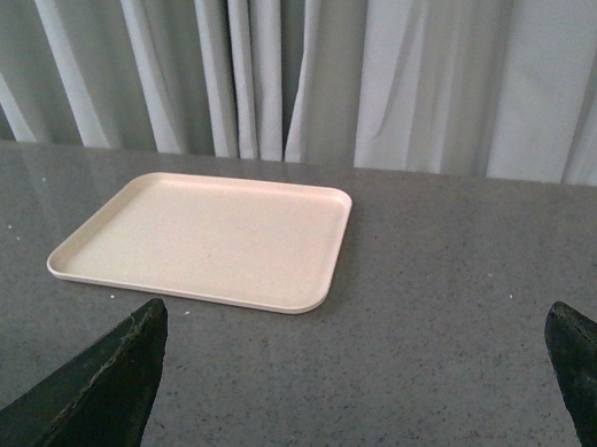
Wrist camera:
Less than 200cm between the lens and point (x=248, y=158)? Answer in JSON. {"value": true}
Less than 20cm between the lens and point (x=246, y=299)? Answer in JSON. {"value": false}
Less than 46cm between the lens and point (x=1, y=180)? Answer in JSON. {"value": false}
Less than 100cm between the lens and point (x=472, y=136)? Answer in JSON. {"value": true}
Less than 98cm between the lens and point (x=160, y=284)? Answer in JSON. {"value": true}
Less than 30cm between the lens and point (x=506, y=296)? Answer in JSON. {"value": false}
